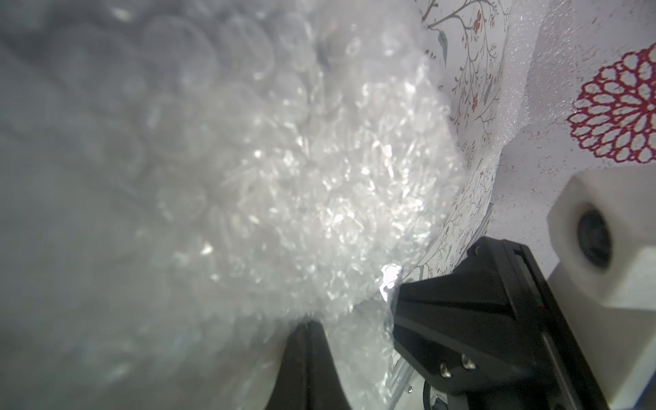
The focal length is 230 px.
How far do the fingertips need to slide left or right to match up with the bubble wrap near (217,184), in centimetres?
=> 2.4 centimetres left.
